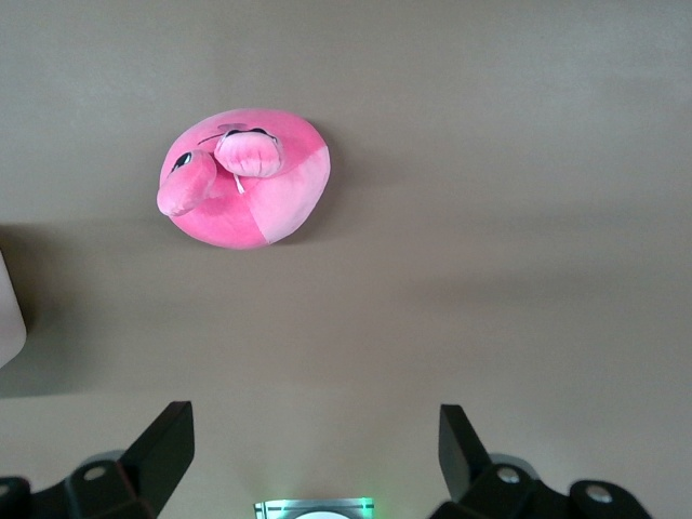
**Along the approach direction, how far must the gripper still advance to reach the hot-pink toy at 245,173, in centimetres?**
19.4 centimetres

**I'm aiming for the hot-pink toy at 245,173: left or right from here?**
Left

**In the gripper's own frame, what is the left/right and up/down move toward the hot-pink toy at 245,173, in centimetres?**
7.2 centimetres left / 11.0 centimetres up

